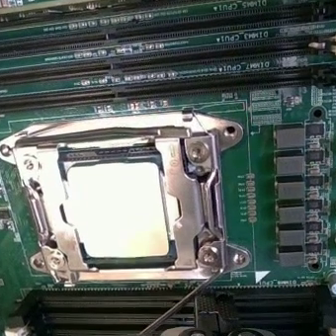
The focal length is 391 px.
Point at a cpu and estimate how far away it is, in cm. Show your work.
Position in the image: (120, 209)
Edge pixels: (65, 213), (166, 207)
Size in the image = √((166 − 65)² + (213 − 207)²) = 101 px
Actual size ≈ 4.4 cm
Depth = focal length × actual size / size in the image = 391 × 4.4 / 101 = 17.0 cm
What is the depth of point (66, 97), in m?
0.151
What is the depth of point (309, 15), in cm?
12.8
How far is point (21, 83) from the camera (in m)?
0.150
